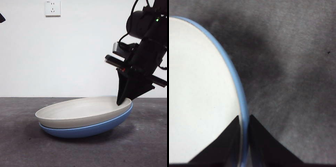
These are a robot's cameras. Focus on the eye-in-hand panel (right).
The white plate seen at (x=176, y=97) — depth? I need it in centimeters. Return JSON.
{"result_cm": 14.6}
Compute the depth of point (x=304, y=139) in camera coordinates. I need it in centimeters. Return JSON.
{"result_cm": 15.0}
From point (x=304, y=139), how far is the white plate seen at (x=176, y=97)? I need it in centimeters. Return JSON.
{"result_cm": 12.7}
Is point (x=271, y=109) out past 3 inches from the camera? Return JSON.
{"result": true}
